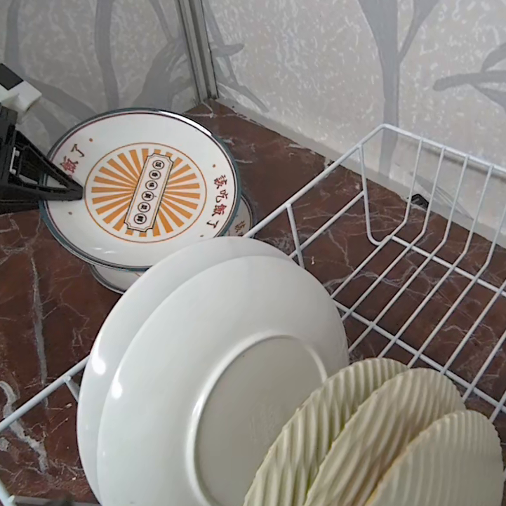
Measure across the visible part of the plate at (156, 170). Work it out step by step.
True size ≈ 20.2 cm
Edge pixels: (48, 226), (223, 146)
Size in pixels = √((223 − 48)² + (226 − 146)²) = 192 px
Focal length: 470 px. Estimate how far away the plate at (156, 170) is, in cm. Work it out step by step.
Distance from the camera = focal length × true size ÷ size in pixels = 470 × 20.2 ÷ 192 = 49.4 cm
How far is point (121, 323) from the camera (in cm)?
27.2
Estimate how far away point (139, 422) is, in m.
0.26
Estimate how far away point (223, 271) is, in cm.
29.4
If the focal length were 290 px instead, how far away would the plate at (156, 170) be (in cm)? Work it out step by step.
Distance from the camera = focal length × true size ÷ size in pixels = 290 × 20.2 ÷ 192 = 30.5 cm
